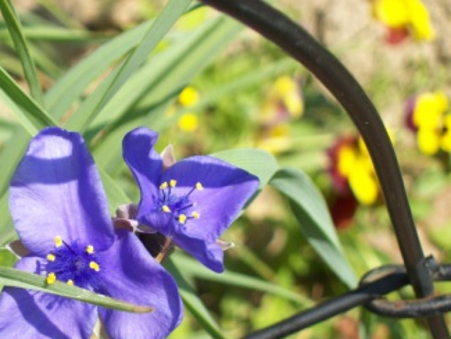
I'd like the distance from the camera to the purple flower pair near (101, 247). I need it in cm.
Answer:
Looks like 30.1 centimetres.
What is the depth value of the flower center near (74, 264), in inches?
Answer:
I'd say 12.1 inches.
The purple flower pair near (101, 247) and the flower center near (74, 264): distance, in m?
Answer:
Just about 0.011 metres.
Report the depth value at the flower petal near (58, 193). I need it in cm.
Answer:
It's 29.4 centimetres away.
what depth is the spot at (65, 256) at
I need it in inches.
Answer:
That's 12.0 inches.
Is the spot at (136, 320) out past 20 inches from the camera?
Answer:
No
